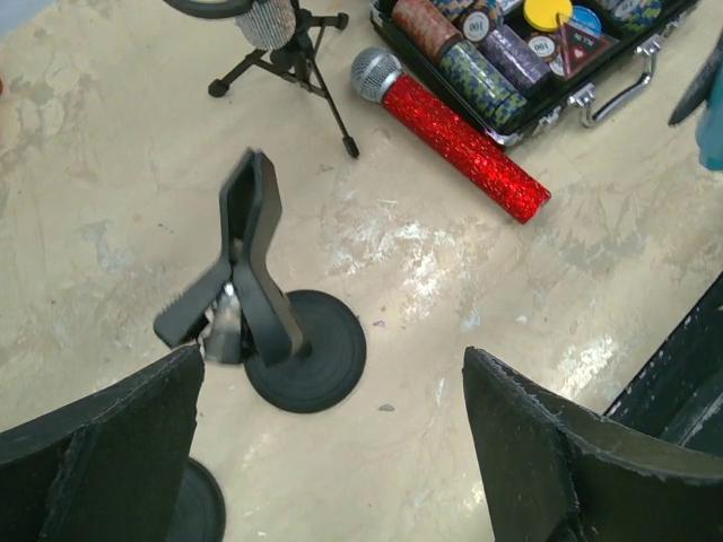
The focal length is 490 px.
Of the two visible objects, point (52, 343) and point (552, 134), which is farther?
point (552, 134)

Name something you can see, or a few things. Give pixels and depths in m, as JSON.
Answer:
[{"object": "black clip stand", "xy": [250, 242], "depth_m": 0.173}, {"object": "case", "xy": [484, 121], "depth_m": 0.460}]

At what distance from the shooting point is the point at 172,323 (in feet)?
0.558

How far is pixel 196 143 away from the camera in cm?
48.8

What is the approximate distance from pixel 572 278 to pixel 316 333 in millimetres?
247

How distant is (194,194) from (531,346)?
0.351m

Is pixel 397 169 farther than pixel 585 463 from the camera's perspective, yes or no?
Yes

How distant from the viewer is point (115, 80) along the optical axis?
0.505 m

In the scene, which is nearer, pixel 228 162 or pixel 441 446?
pixel 441 446

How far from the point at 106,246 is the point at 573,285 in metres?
0.446

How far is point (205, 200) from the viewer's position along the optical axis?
0.474m

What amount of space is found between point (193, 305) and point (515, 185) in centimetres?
35.3

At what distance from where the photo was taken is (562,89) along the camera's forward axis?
476mm

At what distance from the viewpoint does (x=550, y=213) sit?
478 millimetres

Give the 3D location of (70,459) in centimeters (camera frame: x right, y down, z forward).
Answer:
(-4.7, 3.1, 7.8)

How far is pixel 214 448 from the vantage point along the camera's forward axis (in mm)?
416

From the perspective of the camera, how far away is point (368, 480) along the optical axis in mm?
413

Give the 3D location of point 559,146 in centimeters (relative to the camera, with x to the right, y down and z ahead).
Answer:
(20.3, -12.8, 49.6)
